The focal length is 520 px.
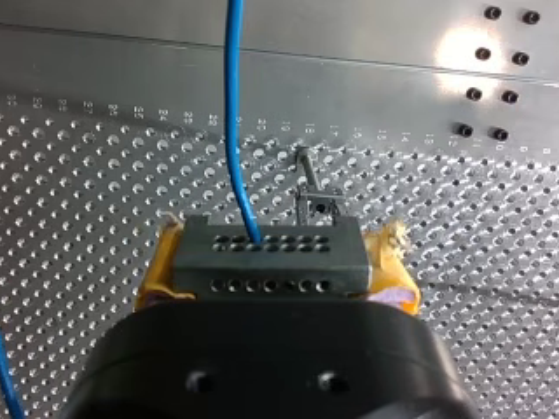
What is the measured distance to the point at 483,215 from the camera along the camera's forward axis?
1.532 ft

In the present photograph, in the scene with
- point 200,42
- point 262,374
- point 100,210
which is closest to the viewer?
point 262,374

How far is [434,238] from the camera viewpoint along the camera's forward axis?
1.552 feet

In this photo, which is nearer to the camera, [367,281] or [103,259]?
[367,281]

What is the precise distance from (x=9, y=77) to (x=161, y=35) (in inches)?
4.90

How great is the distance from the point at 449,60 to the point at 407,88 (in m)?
0.038

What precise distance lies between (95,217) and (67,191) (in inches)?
1.25

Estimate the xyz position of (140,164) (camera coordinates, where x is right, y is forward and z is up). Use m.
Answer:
(-0.118, 0.441, 0.038)

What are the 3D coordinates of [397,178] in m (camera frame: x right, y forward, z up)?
(0.101, 0.451, 0.026)

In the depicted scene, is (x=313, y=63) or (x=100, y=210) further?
(x=100, y=210)

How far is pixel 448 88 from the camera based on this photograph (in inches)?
16.74

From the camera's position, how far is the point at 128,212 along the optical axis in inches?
17.78

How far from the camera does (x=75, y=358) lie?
50.4 centimetres

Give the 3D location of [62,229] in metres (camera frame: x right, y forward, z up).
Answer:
(-0.190, 0.455, -0.018)

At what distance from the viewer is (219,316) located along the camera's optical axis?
84mm

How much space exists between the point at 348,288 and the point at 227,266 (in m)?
0.028

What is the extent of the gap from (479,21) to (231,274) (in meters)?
0.370

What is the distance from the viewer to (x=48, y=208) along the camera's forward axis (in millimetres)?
448

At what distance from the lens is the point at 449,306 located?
1.639 ft

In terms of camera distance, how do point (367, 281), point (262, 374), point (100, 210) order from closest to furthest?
point (262, 374) → point (367, 281) → point (100, 210)

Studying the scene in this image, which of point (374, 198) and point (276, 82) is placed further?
point (374, 198)

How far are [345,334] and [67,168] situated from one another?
0.405 metres

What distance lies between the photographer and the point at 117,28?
0.399 m
